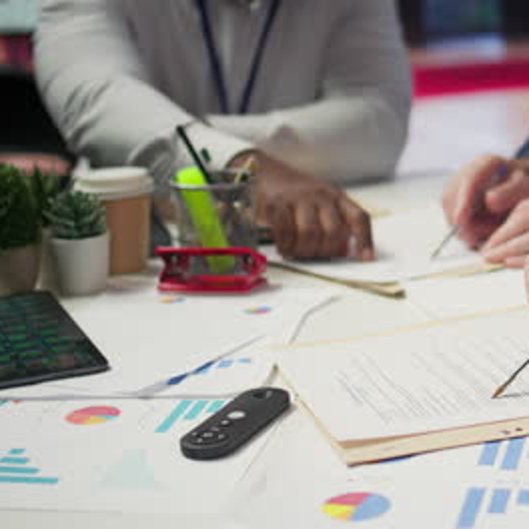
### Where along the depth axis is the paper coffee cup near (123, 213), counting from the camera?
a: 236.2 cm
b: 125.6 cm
b

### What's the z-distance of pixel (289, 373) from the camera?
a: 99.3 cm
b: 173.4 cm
a

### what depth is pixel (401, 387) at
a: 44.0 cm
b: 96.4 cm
b

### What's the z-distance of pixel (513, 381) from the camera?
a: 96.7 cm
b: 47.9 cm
a

